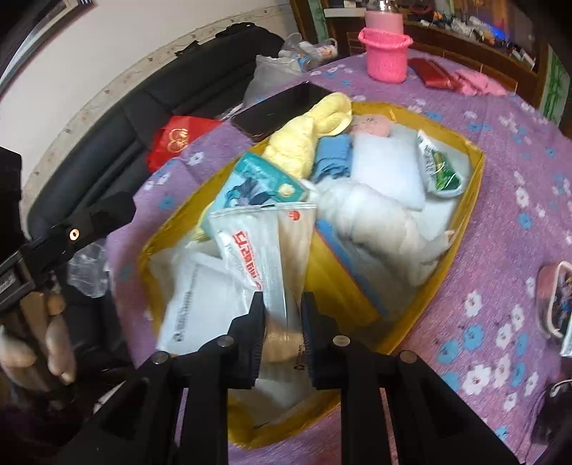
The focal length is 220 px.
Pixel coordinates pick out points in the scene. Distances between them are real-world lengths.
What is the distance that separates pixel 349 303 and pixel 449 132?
7.44 inches

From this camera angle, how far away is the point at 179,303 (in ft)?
0.440

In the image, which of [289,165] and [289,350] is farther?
[289,165]

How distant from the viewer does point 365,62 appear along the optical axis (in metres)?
0.342

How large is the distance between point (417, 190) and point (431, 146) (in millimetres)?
59

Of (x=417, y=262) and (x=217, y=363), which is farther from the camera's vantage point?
(x=417, y=262)

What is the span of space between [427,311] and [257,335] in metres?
0.119

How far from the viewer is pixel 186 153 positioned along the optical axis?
28.9 cm

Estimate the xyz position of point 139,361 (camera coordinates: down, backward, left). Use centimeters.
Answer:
(11.2, -14.8, 13.5)

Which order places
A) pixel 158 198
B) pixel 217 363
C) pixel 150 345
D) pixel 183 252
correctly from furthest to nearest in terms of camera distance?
pixel 158 198, pixel 183 252, pixel 150 345, pixel 217 363

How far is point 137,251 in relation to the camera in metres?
0.220

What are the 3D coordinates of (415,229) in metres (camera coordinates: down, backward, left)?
(-0.007, -0.121, -0.082)

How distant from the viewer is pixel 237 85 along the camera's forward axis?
926mm

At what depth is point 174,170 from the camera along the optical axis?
0.885ft

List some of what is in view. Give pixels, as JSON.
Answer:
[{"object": "yellow box", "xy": [476, 179]}]

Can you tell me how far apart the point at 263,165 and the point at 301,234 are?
0.062 metres

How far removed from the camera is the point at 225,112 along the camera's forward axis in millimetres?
938

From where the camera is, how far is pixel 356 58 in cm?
36.0
